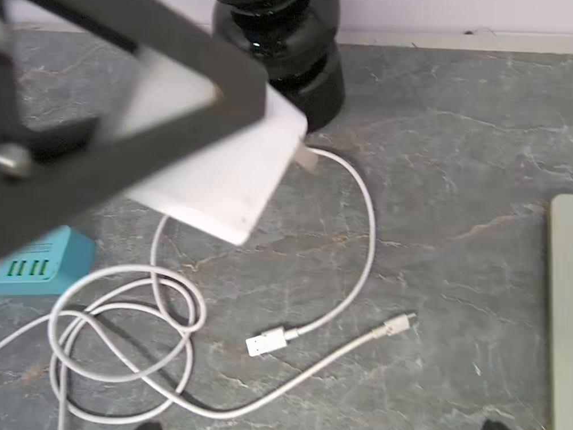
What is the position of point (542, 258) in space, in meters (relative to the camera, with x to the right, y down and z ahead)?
(0.184, 0.030, 0.261)

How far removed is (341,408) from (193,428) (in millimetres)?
106

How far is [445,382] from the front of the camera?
9.56 inches

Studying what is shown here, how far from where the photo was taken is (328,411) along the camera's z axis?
25.3cm

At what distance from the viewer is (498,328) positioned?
9.80 inches

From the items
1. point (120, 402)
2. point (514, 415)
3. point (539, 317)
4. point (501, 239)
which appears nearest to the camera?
point (514, 415)

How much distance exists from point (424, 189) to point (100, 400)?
29.6 cm

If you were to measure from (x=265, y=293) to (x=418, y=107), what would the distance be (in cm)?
20.5

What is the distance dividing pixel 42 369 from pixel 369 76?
1.224 ft

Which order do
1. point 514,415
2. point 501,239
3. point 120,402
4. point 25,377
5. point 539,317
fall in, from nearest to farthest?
point 514,415 → point 539,317 → point 501,239 → point 120,402 → point 25,377

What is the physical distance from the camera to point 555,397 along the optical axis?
8.65 inches

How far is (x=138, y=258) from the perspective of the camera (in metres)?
0.347

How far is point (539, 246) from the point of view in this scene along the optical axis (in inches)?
10.44

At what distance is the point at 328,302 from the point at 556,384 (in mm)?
154

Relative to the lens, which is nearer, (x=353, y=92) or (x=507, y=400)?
(x=507, y=400)

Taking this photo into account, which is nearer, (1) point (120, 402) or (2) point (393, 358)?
(2) point (393, 358)

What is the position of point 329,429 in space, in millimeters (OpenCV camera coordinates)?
(29, 133, 249)

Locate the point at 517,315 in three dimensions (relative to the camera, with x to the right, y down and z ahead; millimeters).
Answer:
(159, 64, 249)

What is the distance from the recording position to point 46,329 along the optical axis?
1.115ft

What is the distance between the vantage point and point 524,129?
1.010 feet

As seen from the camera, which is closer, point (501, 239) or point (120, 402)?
point (501, 239)

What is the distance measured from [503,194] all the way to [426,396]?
0.155 meters

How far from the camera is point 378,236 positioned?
29.9cm
